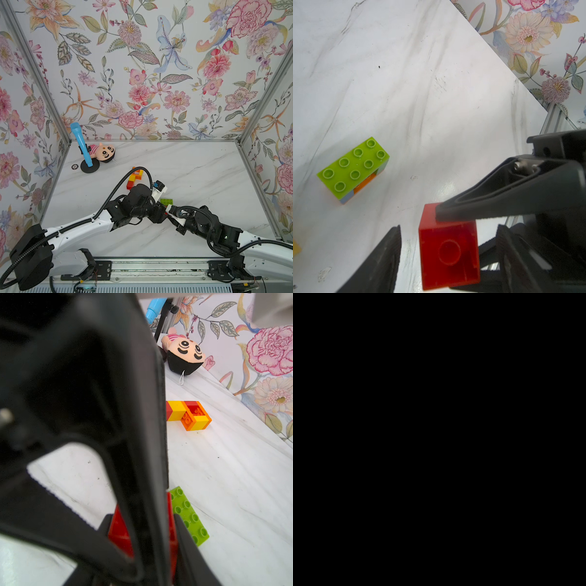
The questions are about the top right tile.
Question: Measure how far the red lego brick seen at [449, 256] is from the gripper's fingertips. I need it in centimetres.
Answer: It's 1.2 cm.

